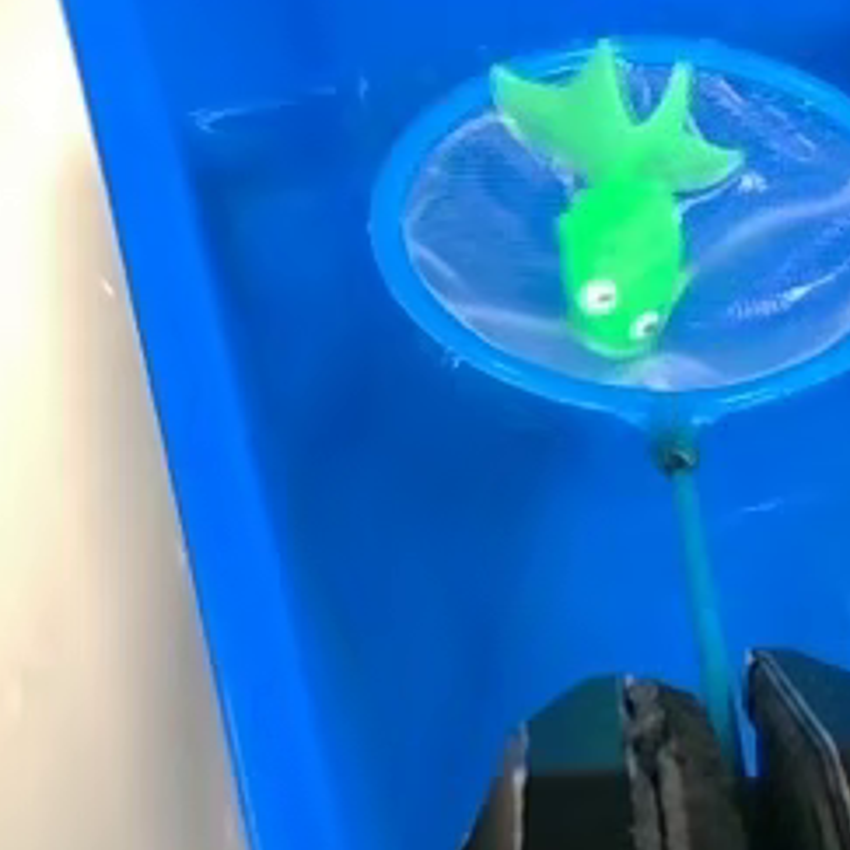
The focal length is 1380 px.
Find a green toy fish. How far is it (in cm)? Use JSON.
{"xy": [620, 232], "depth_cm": 17.8}
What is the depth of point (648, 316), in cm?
17.4
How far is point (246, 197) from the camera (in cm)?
24.5
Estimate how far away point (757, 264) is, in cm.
18.1
